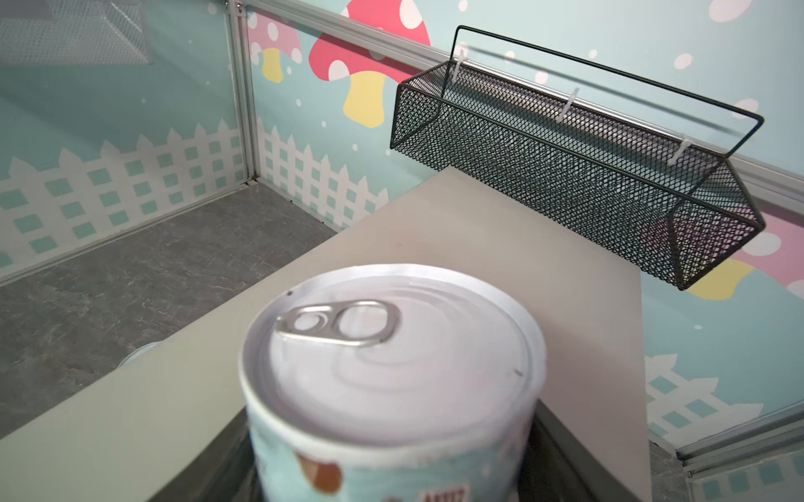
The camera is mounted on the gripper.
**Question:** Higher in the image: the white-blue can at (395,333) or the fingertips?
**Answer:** the white-blue can at (395,333)

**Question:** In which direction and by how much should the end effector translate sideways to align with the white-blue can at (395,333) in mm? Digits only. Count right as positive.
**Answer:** 1

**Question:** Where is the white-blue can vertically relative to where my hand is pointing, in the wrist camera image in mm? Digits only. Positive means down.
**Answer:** -32

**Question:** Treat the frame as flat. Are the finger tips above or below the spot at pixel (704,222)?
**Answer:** below

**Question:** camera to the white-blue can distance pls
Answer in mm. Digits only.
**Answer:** 76

